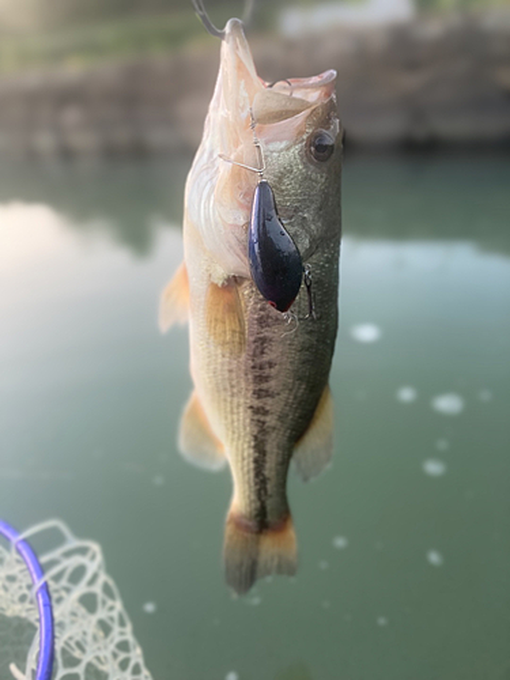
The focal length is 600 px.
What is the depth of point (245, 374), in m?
0.376
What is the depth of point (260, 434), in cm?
40.1
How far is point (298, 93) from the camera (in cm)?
32.9
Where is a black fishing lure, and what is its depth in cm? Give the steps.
Pixel: (272, 252)
Edges: (260, 180), (284, 310)
Size in pixels = √((284 − 260)² + (310 − 180)²) = 132 px
Actual size ≈ 6.1 cm
Distance from the camera = focal length × actual size / size in pixels = 600 × 6.1 / 132 = 27.7 cm
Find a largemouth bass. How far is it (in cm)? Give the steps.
Pixel: (238, 305)
Edges: (238, 23), (250, 586)
Size in pixels = √((250 − 238)² + (586 − 23)²) = 563 px
Actual size ≈ 33.5 cm
Distance from the camera = focal length × actual size / size in pixels = 600 × 33.5 / 563 = 35.7 cm
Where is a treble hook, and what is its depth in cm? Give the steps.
Pixel: (309, 293)
Edges: (306, 265), (314, 320)
Size in pixels = √((314 − 306)² + (320 − 265)²) = 56 px
Actual size ≈ 2.9 cm
Distance from the camera = focal length × actual size / size in pixels = 600 × 2.9 / 56 = 31.1 cm
